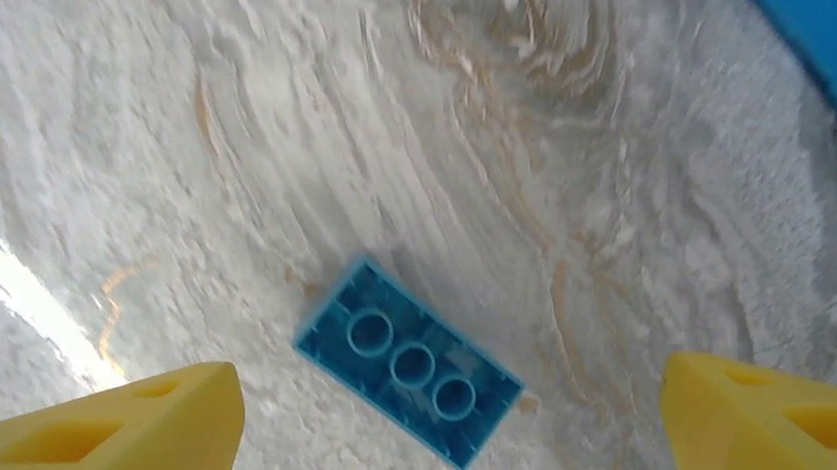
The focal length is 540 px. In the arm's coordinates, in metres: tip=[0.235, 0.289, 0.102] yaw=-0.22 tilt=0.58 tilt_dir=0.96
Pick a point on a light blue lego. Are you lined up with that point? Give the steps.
Light blue lego: at (408, 364)
Where the gripper would land: (393, 320)
Offset right in the image ≈ 0.005 m
Offset up in the image ≈ -0.013 m
Image right, in the arm's axes = (cos(yaw), sin(yaw)) = (cos(-0.22), sin(-0.22)) = (0.976, -0.218)
Image up, in the arm's axes = (-sin(yaw), cos(yaw)) = (0.218, 0.976)
Move = offset right * image right + offset up * image up = 0.005 * (0.976, -0.218) + (-0.013) * (0.218, 0.976) = (0.002, -0.014) m
New position = tip + move = (0.235, 0.289) + (0.002, -0.014) = (0.237, 0.275) m
Length of the move = sqrt(0.002^2 + (-0.014)^2) = 0.014 m
Lined up (within 0.02 m)? 0.014 < 0.02, so yes
